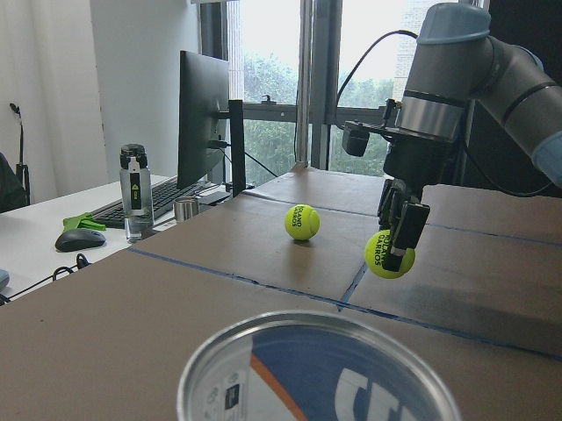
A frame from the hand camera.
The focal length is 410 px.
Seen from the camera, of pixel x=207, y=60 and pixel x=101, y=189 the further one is pixel x=101, y=189.
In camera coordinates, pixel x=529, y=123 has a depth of 475 mm.
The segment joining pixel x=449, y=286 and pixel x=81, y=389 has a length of 510 mm.
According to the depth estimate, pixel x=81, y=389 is 399 mm from the camera.
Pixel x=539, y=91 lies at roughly 468 mm from the camera.
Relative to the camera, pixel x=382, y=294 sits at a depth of 599 mm.
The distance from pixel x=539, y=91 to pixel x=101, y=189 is 1418 mm.
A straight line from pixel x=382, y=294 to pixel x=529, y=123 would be 293 mm long.
